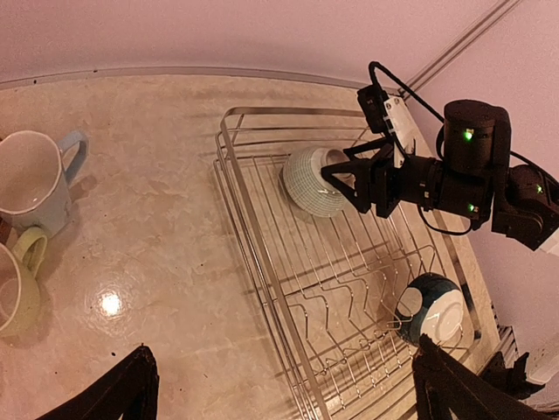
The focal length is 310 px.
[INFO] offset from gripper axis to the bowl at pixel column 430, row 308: Right 19.5 centimeters / down 18.5 centimeters.
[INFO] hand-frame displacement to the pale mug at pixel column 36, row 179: Left 24.9 centimeters / up 0.8 centimeters / forward 17.3 centimeters.
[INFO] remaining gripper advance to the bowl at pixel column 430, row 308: 20.2 centimeters.
